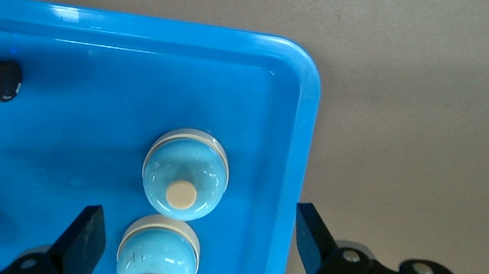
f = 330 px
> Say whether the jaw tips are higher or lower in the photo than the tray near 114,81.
lower
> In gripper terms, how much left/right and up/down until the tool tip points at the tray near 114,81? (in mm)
67 mm left; 58 mm up
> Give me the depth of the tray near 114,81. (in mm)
roughly 239 mm
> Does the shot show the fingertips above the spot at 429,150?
no
